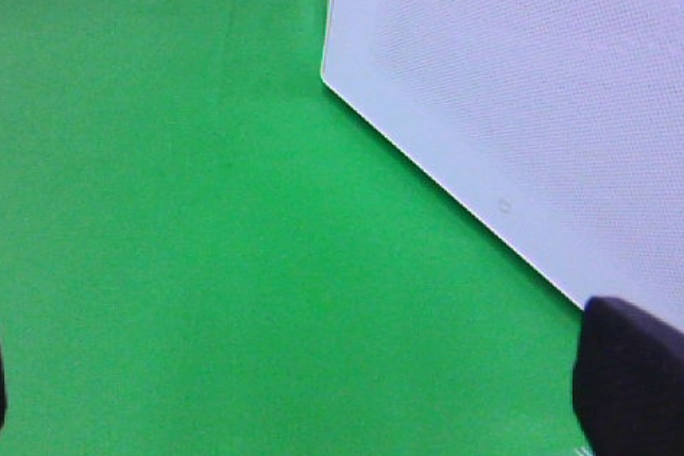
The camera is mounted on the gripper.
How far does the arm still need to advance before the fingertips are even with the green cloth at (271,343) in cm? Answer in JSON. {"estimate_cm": 24.2}
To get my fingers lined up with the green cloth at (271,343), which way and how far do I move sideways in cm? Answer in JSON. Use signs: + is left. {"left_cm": 0.9}
